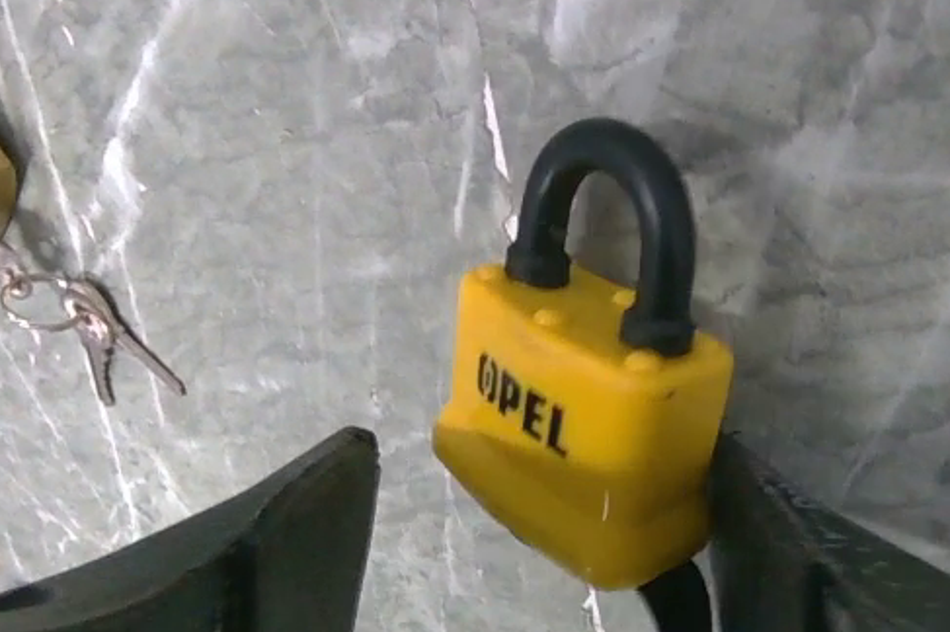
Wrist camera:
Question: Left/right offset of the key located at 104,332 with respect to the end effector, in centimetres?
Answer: left by 12.8

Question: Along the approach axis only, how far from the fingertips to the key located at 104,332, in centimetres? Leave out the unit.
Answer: 7.0

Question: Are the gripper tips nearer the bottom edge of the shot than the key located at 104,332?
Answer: yes

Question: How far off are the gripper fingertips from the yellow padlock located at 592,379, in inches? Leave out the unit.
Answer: 1.4

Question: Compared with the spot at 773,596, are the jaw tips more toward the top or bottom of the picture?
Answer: top

